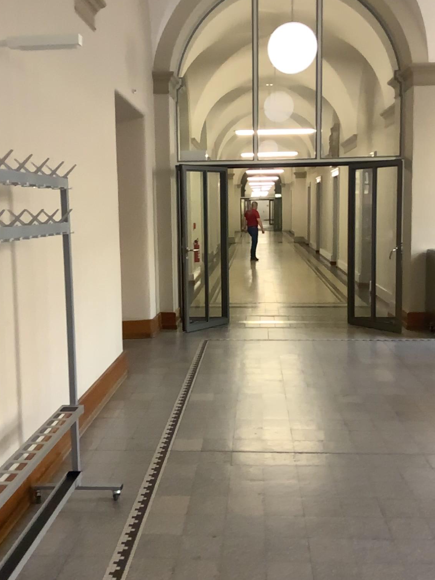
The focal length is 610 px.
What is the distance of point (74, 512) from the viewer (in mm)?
3178

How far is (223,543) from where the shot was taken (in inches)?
114

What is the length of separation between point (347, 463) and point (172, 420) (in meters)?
1.36

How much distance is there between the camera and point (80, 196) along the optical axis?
4440mm

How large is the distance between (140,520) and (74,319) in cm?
166

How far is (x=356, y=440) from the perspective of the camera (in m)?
4.09

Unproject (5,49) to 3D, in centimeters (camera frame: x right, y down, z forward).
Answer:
(-104, -118, 293)

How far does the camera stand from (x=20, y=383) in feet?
10.7

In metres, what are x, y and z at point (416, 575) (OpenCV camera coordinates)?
(0.84, 1.21, 2.64)

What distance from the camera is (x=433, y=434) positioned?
4137 mm

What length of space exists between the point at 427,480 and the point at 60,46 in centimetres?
310

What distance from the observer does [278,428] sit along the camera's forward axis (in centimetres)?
432

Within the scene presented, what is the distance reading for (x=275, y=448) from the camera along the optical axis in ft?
13.1

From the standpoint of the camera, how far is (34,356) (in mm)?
3485

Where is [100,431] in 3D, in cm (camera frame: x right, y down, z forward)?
(-82, 99, 430)

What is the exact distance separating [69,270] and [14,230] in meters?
1.32

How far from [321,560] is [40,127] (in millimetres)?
2755
